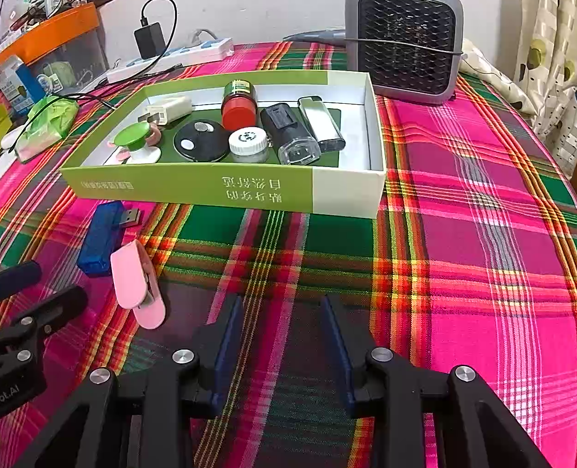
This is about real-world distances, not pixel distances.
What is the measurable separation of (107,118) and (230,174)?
0.174 m

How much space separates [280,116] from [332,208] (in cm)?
8.7

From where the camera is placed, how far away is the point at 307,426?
9.4 centimetres

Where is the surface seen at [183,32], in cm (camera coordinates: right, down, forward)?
(-24.4, -48.1, 51.2)

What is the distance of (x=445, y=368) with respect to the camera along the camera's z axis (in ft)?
0.335

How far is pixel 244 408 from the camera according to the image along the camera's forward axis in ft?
0.331

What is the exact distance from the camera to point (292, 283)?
13.7 cm

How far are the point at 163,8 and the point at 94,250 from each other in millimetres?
653

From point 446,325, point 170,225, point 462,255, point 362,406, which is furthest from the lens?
point 170,225

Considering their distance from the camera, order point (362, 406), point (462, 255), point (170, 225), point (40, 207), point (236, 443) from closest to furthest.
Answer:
point (362, 406), point (236, 443), point (462, 255), point (170, 225), point (40, 207)

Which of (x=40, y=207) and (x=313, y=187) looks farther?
(x=40, y=207)

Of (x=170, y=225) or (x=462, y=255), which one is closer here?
(x=462, y=255)

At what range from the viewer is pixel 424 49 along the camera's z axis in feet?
0.648

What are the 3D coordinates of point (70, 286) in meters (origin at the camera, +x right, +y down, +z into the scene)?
(-0.121, 0.030, 0.122)

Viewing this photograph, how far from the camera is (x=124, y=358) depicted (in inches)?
4.50

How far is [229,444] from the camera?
90mm

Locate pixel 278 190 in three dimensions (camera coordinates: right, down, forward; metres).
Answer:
(-0.006, -0.024, 0.152)

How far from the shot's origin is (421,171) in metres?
0.181

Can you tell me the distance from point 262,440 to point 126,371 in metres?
0.073

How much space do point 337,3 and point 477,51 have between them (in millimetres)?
311

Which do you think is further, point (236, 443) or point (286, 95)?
point (286, 95)

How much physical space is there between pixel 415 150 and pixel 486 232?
87mm

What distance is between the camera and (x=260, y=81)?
0.239 m
